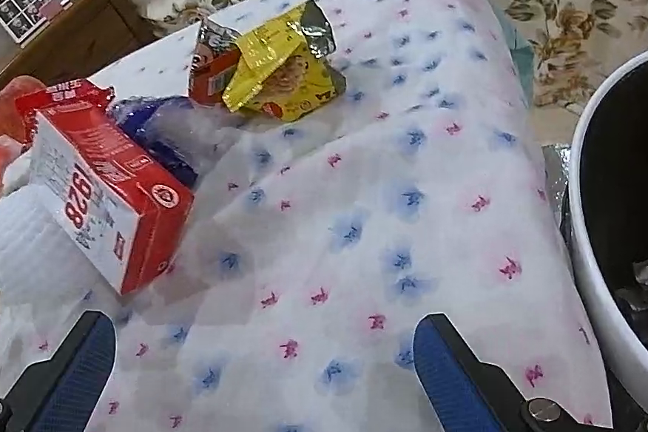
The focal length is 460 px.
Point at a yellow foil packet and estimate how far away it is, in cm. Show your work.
Location: (285, 79)
Edge pixels: (258, 27), (304, 115)
Apparent size = sqrt((304 - 258)^2 + (115 - 27)^2) = 99 px
Real size ≈ 5.1 cm
Distance = focal length * real size / apparent size = 460 * 5.1 / 99 = 23.7 cm
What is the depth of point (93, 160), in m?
0.186
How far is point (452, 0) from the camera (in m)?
0.238
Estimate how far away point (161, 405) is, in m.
0.157
